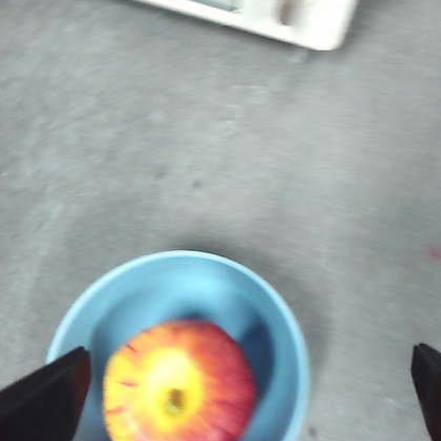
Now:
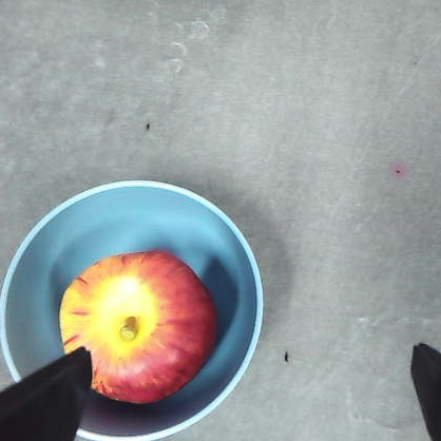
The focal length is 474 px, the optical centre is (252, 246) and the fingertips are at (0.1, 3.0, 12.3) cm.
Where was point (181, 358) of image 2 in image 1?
[223, 438]
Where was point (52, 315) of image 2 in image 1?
[95, 380]
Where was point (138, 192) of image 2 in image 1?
[187, 261]
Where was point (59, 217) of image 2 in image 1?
[112, 280]
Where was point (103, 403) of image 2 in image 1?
out of view
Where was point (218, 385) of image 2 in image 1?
out of view
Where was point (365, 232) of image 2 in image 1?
[399, 312]
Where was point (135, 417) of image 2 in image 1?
out of view
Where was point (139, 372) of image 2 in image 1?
out of view
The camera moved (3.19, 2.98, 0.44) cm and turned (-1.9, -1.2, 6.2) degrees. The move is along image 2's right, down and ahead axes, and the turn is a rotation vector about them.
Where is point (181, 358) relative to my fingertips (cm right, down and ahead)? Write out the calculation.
Same point in image 1: (223, 438)
Lens distortion: small
With the camera's turn undone = (223, 438) rotated by (1.9, 1.2, -6.2) degrees = (253, 421)
Disparity in x = 253 - 181 = 72 px
Pixels from centre = 253 - 252 = 1 px
Depth = (focal length × move right - pixels from centre × move ahead) / disparity = (474 × 3.19 - 1 × 0.44) / 72 = (1512.06 - 0.44) / 72 = 1511.62 / 72 = 21.0 cm
Right of the camera = (x - centre x) × depth / focal length = (181 - 252) × 21.0 / 474 = -3.1 cm
Down from the camera = (y - centre y) × depth / focal length = (358 - 246) × 21.0 / 474 = 5.0 cm
From the fingertips = (right, down, depth) - fingertips = (-3.1, 5.0, 21.0) - (0.1, 3.0, 12.3) = (-3.2, 2.0, 8.7) cm
Would the fingertips close on that exact spot? no
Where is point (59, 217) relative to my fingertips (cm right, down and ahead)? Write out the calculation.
Same point in image 1: (112, 280)
Lens distortion: small
With the camera's turn undone = (112, 280) rotated by (1.9, 1.2, -6.2) degrees = (127, 278)
Disparity in x = 127 - 59 = 68 px
Pixels from centre = 127 - 252 = -125 px
Depth = (focal length × move right - pixels from centre × move ahead) / disparity = (474 × 3.19 - (-125) × 0.44) / 68 = (1512.06 - (-55)) / 68 = 1567.06 / 68 = 23.0 cm
Right of the camera = (x - centre x) × depth / focal length = (59 - 252) × 23.0 / 474 = -9.4 cm
Down from the camera = (y - centre y) × depth / focal length = (217 - 246) × 23.0 / 474 = -1.4 cm
From the fingertips = (right, down, depth) - fingertips = (-9.4, -1.4, 23.0) - (0.1, 3.0, 12.3) = (-9.5, -4.4, 10.7) cm
Would the fingertips close on that exact spot? no
